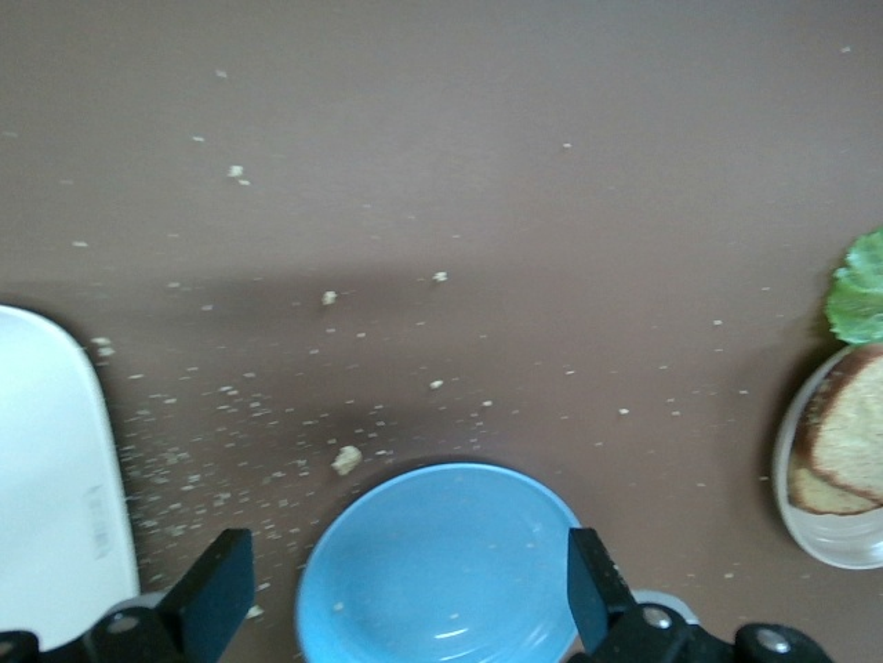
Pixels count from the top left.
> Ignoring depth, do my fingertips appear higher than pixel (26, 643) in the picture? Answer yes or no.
Yes.
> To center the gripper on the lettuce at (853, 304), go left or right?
The lettuce at (853, 304)? right.
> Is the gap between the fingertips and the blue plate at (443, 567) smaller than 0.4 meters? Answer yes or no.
Yes.
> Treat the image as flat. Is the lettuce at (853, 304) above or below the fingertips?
In the image, the lettuce at (853, 304) is above the fingertips.
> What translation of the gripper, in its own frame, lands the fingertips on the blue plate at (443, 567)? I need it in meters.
Go 0.008 meters right, 0.113 meters down and 0.194 meters forward.
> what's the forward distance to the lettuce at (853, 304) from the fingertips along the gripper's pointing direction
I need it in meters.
Close to 0.229 meters.
